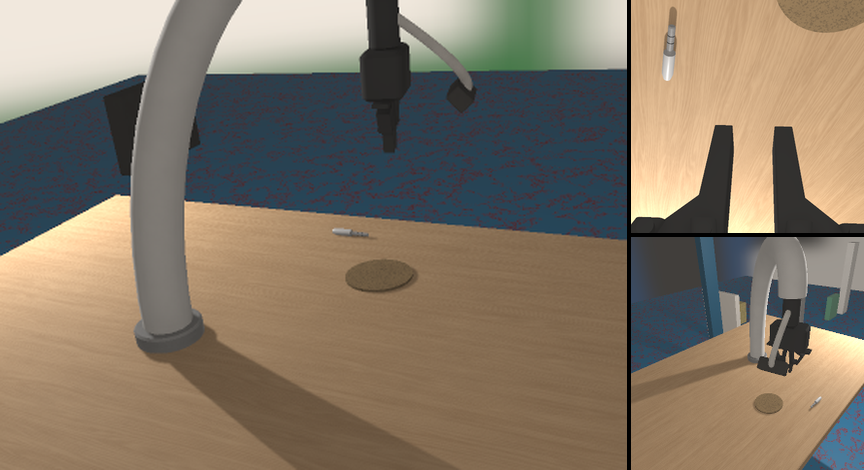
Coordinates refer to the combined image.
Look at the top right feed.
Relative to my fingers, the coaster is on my right.
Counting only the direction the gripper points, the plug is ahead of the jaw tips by 0.16 metres.
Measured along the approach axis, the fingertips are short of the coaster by 0.17 metres.
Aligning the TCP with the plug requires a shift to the left.
